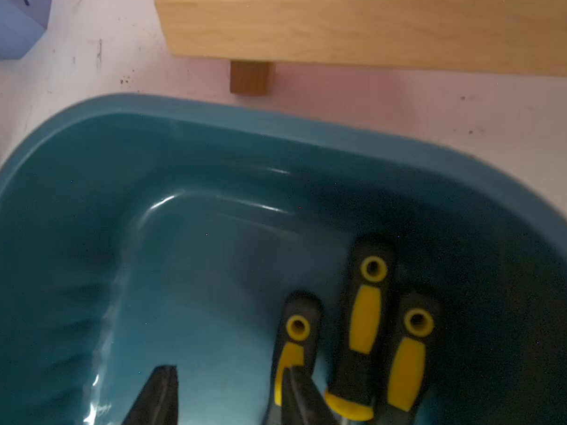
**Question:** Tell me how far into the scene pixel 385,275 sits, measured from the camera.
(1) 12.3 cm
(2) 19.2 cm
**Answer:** 1

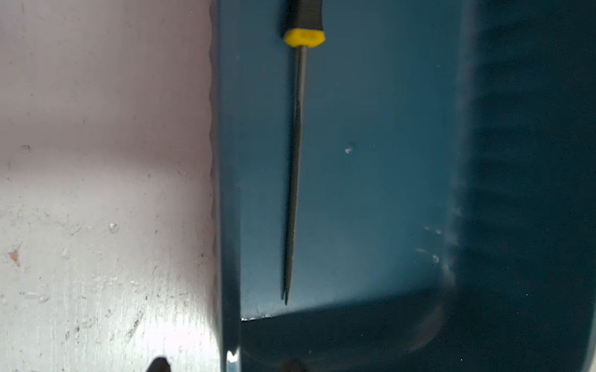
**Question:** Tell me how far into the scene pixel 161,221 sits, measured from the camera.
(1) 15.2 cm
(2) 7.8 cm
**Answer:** 1

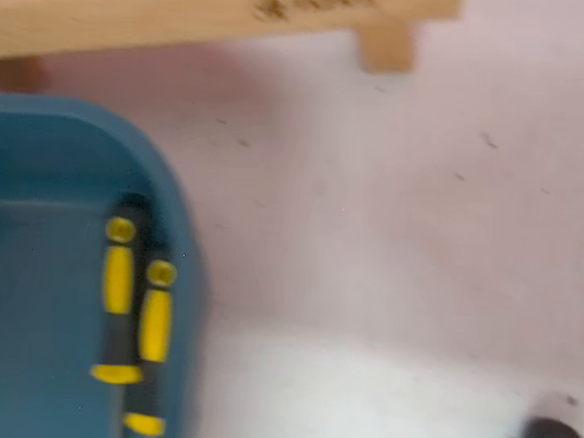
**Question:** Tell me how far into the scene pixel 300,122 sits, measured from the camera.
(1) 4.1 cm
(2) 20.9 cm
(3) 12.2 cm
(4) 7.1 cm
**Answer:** 2

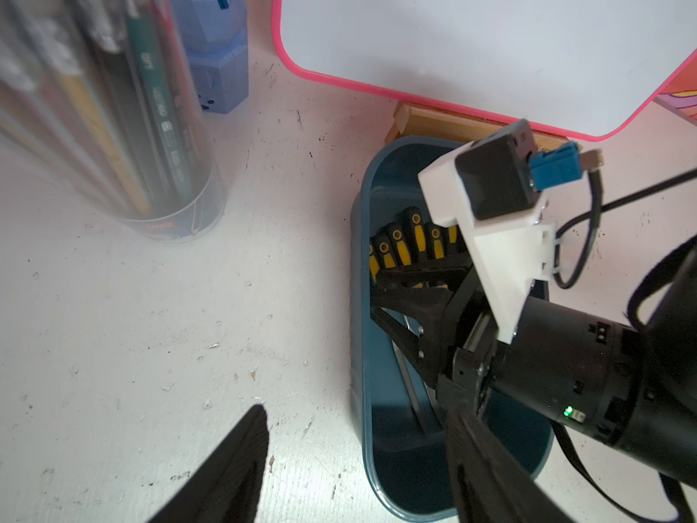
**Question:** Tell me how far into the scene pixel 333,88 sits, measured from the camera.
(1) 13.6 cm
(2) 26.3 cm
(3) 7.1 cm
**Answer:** 2

